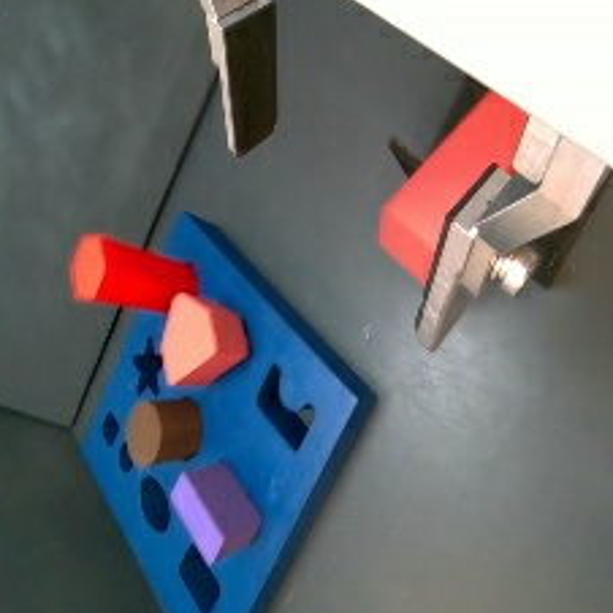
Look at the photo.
**I need the width of the block located at x=212, y=505.
A. 0.184 m B. 0.096 m C. 0.355 m D. 0.050 m**
D

**In this picture, how far from the camera is the blue board located at x=286, y=419?
A. 0.267 m B. 0.524 m C. 0.375 m D. 0.191 m**
C

